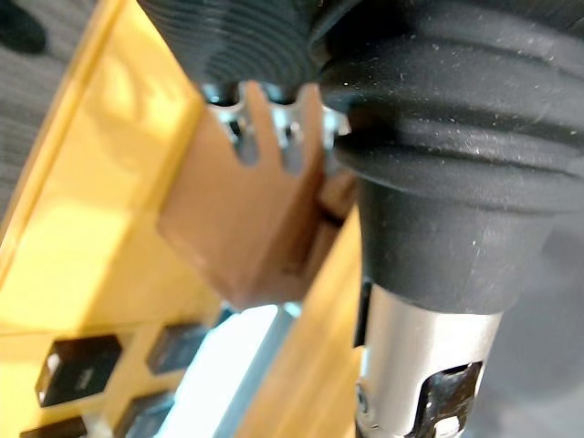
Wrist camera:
### Tell me the distance between the camera and the spot at 402,47.
Maybe 69 millimetres.

### Where along the depth axis is the spot at 521,112, counting from the camera?
Its depth is about 67 millimetres.

### Next: the spot at 378,393 or the spot at 425,172, which is closer to the camera?
The spot at 425,172 is in front.

### Tell me how far into the scene the spot at 394,263 sits, measured from the camera.
It's about 97 millimetres away.

### From this vantage point, how far off is the spot at 237,53?
Looks like 114 millimetres.

### Kindly provide the distance between the spot at 425,172 and the spot at 394,263.
Estimated: 34 millimetres.

### Find the depth of the spot at 497,285.
The spot at 497,285 sits about 94 millimetres away.

